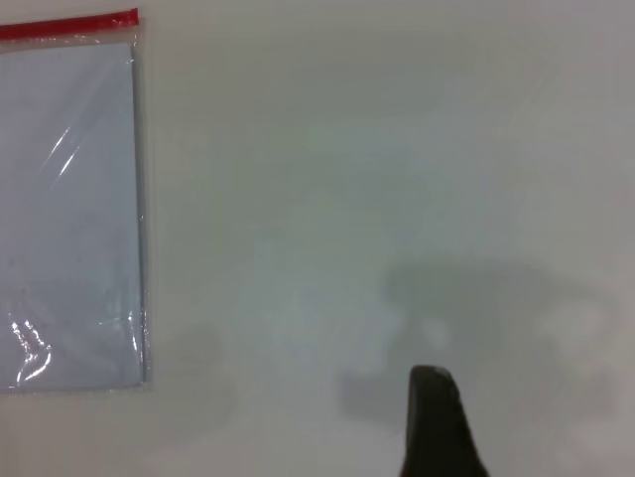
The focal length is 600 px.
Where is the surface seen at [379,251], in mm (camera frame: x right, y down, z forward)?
(42, 5, 372)

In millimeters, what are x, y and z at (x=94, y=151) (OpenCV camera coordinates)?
(-138, -59, 387)

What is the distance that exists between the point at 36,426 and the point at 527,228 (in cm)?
32.1

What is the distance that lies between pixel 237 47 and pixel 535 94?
0.625 feet

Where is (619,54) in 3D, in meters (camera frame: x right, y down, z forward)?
(0.192, -0.118, 0.380)

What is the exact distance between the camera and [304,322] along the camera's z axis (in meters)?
0.369

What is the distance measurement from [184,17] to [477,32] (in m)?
0.189

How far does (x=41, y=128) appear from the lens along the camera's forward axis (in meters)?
0.389

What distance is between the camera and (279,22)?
1.286ft

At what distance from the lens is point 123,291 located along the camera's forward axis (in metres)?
0.375

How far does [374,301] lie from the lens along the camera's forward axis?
1.211ft

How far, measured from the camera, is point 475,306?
1.201ft

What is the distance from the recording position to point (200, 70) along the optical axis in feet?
1.281

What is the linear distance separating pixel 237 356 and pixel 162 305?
0.056 meters

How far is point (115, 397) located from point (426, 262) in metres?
0.206

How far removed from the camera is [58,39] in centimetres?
39.6

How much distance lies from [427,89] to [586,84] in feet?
0.322

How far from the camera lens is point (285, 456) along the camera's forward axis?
36.1 cm
